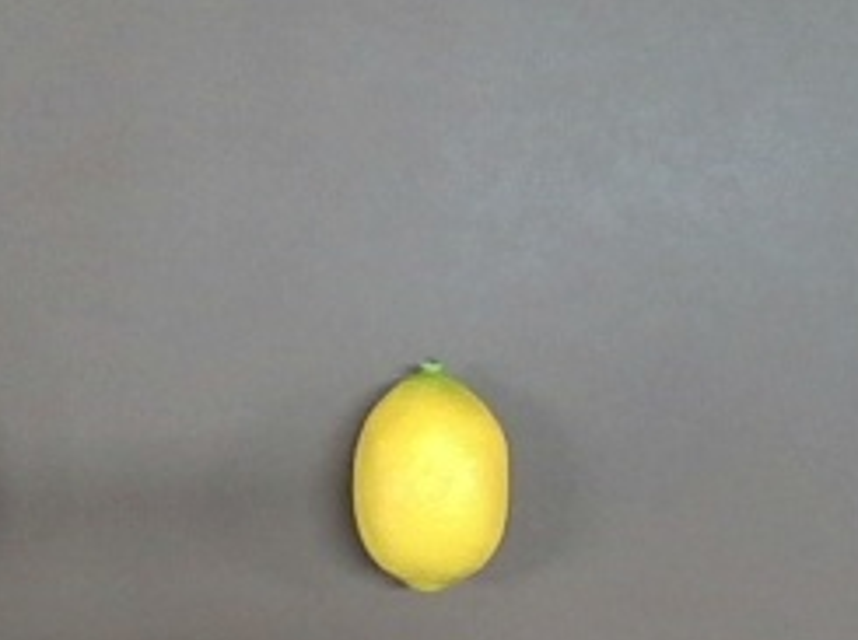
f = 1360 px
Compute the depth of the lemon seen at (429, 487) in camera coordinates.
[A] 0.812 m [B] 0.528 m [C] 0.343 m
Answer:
[B]
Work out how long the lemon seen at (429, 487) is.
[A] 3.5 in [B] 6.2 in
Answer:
[A]
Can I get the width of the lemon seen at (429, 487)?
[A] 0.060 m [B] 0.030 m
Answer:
[A]
